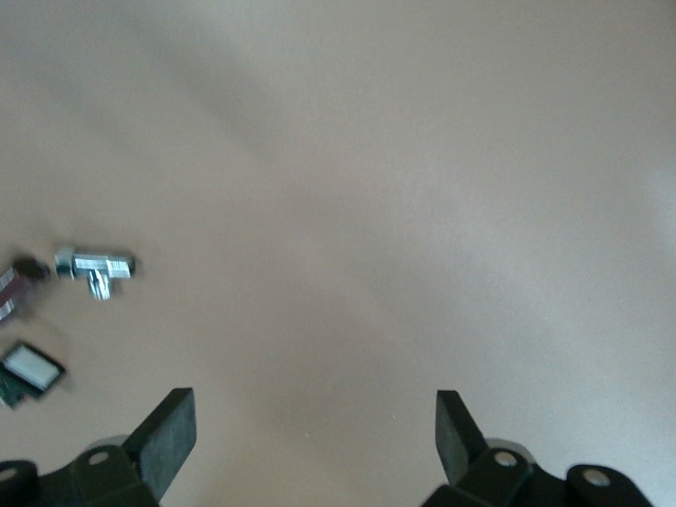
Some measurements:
Prompt: Where is the metal fitting at column 99, row 268 relative to my fingertips, in my own frame? No need to be exact.
Response: 192 mm to the left; 38 mm up; 179 mm forward

